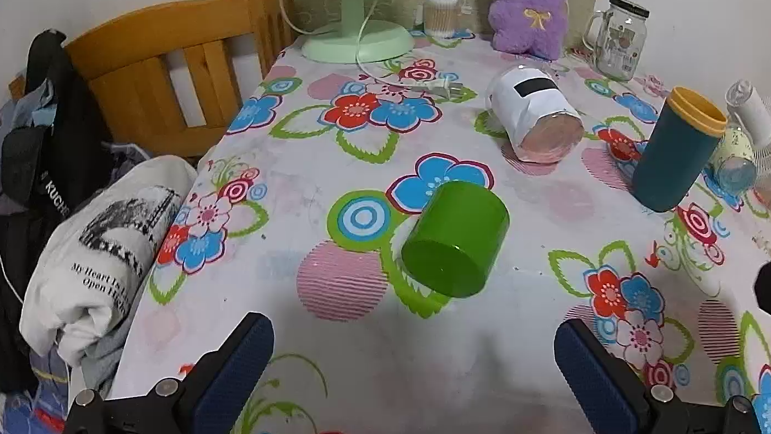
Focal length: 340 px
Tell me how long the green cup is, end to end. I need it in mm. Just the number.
67
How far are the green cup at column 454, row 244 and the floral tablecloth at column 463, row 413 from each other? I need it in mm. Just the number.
88
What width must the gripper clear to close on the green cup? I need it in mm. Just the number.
48
